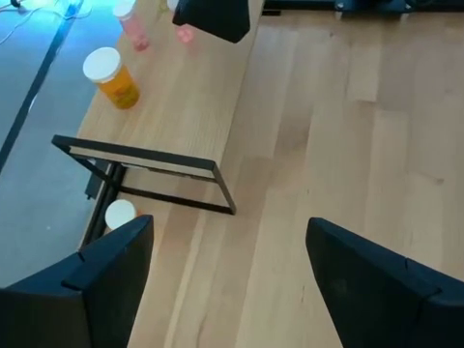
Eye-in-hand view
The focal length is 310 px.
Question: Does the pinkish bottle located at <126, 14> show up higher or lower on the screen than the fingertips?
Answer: higher

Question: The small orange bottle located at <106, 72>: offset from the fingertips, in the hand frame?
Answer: left: 120 millimetres, up: 47 millimetres and forward: 278 millimetres

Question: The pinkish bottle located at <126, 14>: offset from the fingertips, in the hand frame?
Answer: left: 107 millimetres, up: 113 millimetres and forward: 337 millimetres

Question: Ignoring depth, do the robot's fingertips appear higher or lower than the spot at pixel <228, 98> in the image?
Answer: lower

